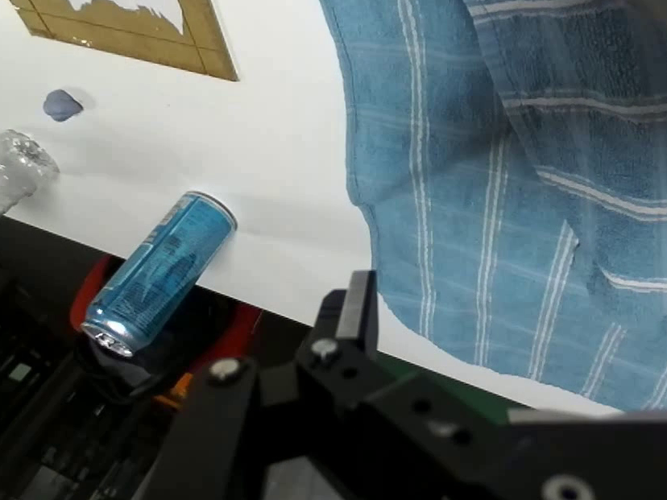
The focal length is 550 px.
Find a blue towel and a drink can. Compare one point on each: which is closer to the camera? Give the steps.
Blue towel: at (569, 171), depth ≈ 33.2 cm
Drink can: at (136, 301), depth ≈ 50.3 cm
Compare the depths: 33.2 < 50.3
Closer: blue towel
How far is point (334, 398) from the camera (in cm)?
9.9
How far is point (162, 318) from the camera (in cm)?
52.6
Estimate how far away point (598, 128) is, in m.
0.299
